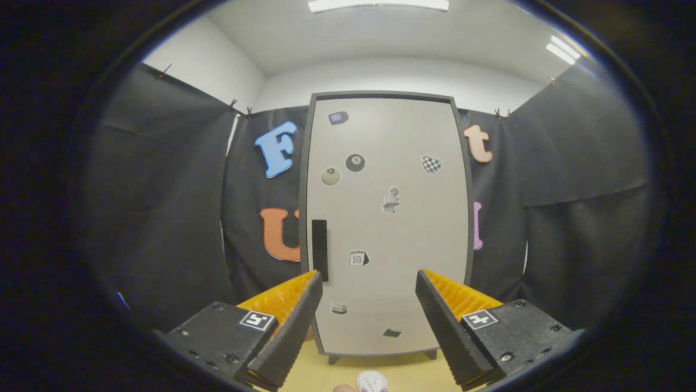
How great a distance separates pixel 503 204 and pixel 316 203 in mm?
1022

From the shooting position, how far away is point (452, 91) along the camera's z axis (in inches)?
45.50

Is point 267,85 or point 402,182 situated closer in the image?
point 402,182

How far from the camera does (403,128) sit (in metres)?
0.437

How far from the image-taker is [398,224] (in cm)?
40.7

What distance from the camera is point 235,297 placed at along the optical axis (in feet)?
2.701

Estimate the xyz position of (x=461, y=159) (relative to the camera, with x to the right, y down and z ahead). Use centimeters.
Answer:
(28.2, -10.9, 40.6)

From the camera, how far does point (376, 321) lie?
382mm

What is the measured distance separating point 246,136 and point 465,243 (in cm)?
128.7

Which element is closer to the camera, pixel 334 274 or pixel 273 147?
pixel 334 274

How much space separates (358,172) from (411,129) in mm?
189

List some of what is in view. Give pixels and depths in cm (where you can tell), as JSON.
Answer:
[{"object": "small white shoe", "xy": [372, 384]}, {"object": "black vertical handle", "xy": [319, 248], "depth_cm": 41.2}, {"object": "yellow floor", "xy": [412, 374]}, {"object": "shoe cabinet", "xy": [389, 219], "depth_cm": 41.1}]

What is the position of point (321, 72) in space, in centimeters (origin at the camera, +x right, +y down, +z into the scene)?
(-30.6, -141.6, 148.4)

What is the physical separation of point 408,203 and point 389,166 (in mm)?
104

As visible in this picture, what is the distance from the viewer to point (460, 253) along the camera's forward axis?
1.231 ft

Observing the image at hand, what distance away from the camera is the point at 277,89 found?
5.028 feet

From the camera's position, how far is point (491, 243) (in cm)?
80.2

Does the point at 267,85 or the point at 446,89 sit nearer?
the point at 446,89
